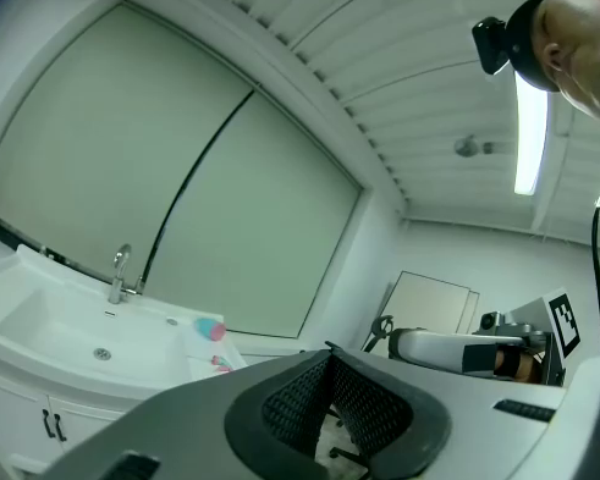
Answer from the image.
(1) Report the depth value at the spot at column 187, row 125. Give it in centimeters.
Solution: 128 cm
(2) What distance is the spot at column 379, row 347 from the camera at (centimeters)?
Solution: 177 cm
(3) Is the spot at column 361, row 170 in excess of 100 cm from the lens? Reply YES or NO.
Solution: YES
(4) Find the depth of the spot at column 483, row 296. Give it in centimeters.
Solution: 151 cm
